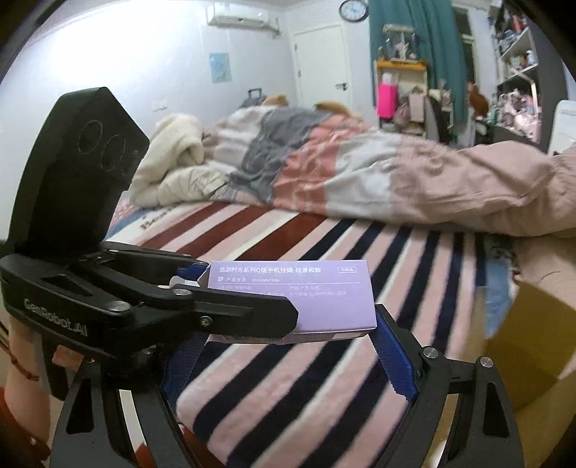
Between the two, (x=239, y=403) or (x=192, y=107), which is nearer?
(x=239, y=403)

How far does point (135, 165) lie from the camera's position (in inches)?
4.54

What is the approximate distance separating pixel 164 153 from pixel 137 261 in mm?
703

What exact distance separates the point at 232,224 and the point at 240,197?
0.121m

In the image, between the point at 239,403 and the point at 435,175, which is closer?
the point at 239,403

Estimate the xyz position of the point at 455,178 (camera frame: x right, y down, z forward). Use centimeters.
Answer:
(36.2, -14.5, 35.9)

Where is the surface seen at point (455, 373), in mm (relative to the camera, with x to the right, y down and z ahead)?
(61, 46, 53)

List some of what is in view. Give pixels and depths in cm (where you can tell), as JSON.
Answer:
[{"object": "striped blanket", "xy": [324, 378], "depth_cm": 24.1}, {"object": "carton", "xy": [522, 342]}, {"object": "purple cardboard box", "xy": [324, 299], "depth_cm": 9.5}]

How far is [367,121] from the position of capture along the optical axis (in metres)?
2.506

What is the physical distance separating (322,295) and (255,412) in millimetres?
219

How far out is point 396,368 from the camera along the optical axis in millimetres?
69

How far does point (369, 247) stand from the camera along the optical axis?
0.439 m

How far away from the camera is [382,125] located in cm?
219.3

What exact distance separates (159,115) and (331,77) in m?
2.291

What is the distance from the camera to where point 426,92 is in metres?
1.670

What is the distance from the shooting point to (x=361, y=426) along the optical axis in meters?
0.180

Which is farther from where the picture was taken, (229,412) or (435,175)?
(435,175)

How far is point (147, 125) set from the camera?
1.574 meters
